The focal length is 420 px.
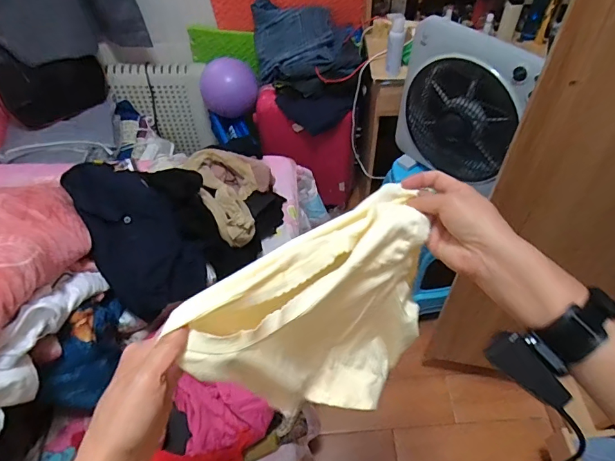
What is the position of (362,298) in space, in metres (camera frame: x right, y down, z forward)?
(0.059, 0.072, 0.446)

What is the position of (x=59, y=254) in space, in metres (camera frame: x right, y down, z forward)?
(-0.361, 0.034, 0.653)

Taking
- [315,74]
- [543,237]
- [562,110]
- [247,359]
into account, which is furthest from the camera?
[315,74]

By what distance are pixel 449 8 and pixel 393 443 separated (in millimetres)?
1439

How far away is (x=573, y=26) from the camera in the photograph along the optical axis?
0.50 meters

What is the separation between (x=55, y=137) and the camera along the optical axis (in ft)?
4.99

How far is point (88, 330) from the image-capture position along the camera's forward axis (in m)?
0.64

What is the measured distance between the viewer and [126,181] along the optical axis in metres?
0.90

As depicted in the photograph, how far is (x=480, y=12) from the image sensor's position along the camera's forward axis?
1.39 meters

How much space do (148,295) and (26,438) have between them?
25.1cm

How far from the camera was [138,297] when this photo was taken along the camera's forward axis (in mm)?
737

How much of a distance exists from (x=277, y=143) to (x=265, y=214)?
20.12 inches

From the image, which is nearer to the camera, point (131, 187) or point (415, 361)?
point (131, 187)

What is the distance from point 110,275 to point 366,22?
1190mm

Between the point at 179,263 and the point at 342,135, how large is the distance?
0.92m

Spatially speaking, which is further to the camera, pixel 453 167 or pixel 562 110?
pixel 453 167

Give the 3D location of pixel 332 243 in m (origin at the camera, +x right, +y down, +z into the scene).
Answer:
(0.024, 0.012, 0.397)

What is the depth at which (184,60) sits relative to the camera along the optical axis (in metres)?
1.66

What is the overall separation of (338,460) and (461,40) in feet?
3.98

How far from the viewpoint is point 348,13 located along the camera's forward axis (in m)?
1.52

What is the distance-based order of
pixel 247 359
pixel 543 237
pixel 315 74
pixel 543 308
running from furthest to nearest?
pixel 315 74, pixel 543 237, pixel 247 359, pixel 543 308

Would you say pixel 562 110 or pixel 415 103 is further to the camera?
pixel 415 103

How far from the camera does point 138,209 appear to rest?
0.85 meters
